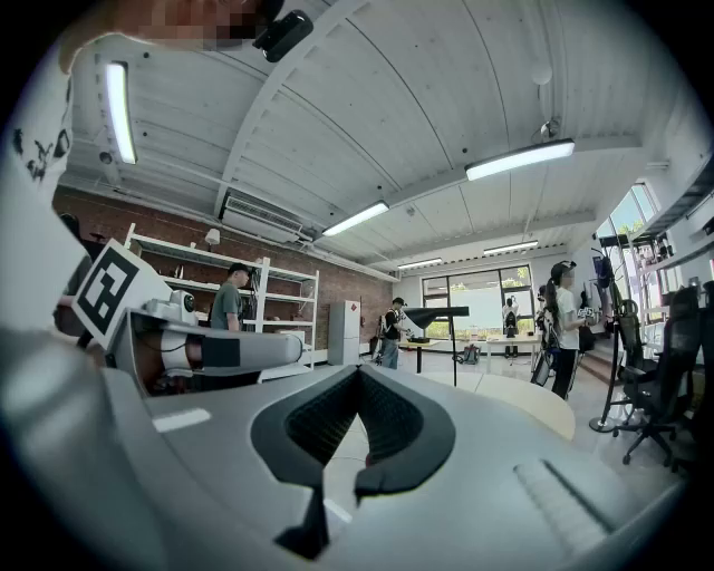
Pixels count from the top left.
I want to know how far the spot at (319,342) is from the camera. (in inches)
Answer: 133.6 in from the camera.
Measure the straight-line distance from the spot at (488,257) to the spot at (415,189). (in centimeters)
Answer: About 353.7 cm apart.
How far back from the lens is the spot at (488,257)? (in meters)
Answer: Depth: 3.910 m.
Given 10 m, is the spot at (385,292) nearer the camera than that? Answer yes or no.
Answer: Yes.
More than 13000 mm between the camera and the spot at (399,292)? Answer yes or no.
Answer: No.
